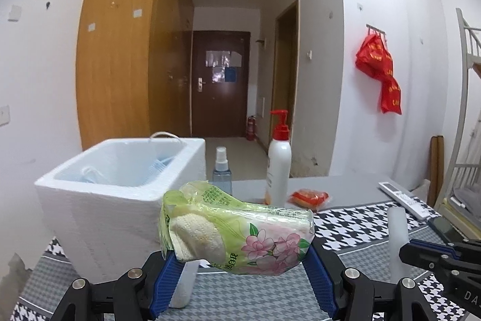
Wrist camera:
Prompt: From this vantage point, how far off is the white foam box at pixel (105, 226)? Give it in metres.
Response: 0.155

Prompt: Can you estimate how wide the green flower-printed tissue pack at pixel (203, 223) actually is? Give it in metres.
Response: 0.038

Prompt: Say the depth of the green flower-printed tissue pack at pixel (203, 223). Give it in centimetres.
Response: 9.7

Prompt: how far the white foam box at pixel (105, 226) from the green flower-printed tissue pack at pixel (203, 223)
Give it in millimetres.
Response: 123

